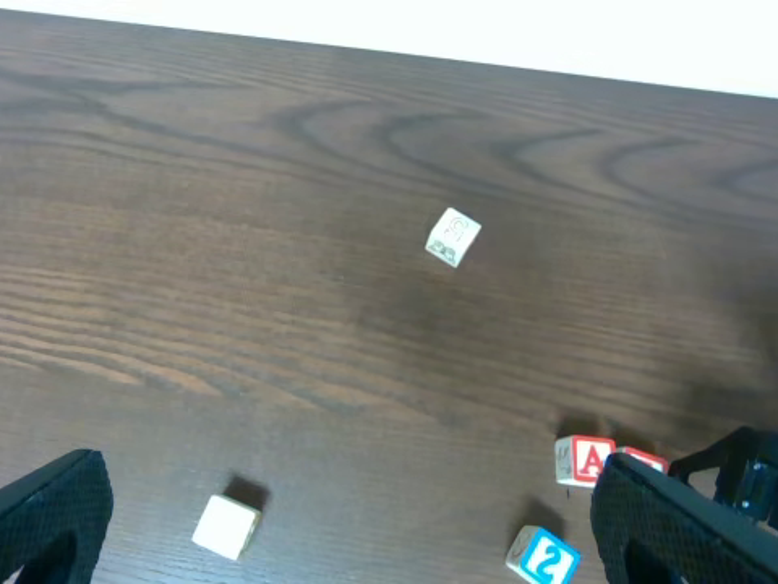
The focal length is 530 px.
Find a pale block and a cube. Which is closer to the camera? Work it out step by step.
Pale block: at (453, 234), depth ≈ 41.0 cm
Cube: at (582, 451), depth ≈ 35.0 cm
Depths: 35.0 < 41.0
Closer: cube
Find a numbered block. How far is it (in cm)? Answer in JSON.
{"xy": [543, 558], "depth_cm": 32.7}
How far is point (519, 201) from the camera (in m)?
0.46
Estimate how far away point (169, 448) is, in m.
0.38
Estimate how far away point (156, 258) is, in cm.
42.9
